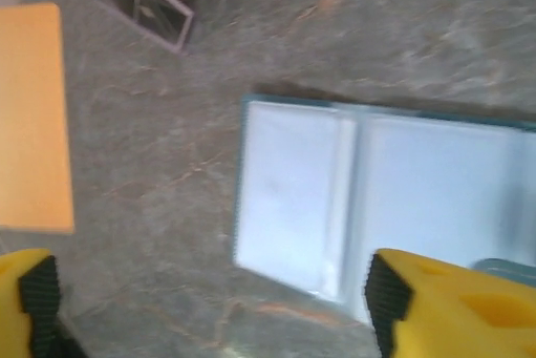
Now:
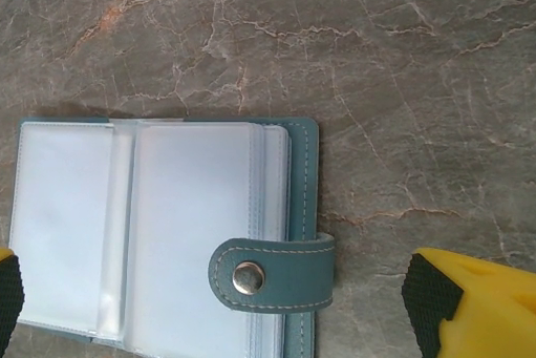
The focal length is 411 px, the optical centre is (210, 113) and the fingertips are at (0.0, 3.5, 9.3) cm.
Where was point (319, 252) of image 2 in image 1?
out of view
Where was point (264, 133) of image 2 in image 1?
[524, 141]
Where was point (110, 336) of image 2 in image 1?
[331, 298]
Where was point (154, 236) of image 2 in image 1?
[380, 221]
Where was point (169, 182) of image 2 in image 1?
[400, 174]
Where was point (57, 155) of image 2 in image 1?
[281, 134]
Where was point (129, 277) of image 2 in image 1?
[352, 253]
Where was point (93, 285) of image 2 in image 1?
[316, 252]
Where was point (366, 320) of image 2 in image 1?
out of view
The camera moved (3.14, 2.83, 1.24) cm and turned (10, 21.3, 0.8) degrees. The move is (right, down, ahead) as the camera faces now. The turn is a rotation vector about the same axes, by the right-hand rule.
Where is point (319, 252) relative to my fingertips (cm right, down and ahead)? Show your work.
In image 1: out of view, so can't triangulate
Depth by eye ≈ 13.1 cm
Right of the camera = (x - centre x) · depth / focal length = (319 - 210) · 13.1 / 411 = 3.5 cm
Down from the camera = (y - centre y) · depth / focal length = (252 - 113) · 13.1 / 411 = 4.4 cm
Offset = (right, down, depth) - fingertips = (3.5, 4.4, 13.1) - (0.0, 3.5, 9.3) = (3.5, 0.9, 3.8) cm
Between the fingers? no
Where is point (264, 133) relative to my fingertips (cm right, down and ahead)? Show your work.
In image 1: (524, 141)
Lens distortion: small
With the camera's turn undone = (524, 141) rotated by (-10, -21.3, -0.8) degrees = (333, 201)
Parallax in x = 333 - 264 = 69 px
Pixels from centre = 333 - 210 = 123 px
Depth = (focal length · move right - pixels from centre · move ahead) / parallax = (411 · 3.14 - 123 · 1.24) / 69 = (1290.54 - 152.52) / 69 = 1138.02 / 69 = 16.5 cm
Right of the camera = (x - centre x) · depth / focal length = (264 - 210) · 16.5 / 411 = 2.2 cm
Down from the camera = (y - centre y) · depth / focal length = (133 - 113) · 16.5 / 411 = 0.8 cm
Offset = (right, down, depth) - fingertips = (2.2, 0.8, 16.5) - (0.0, 3.5, 9.3) = (2.2, -2.7, 7.2) cm
Between the fingers? no
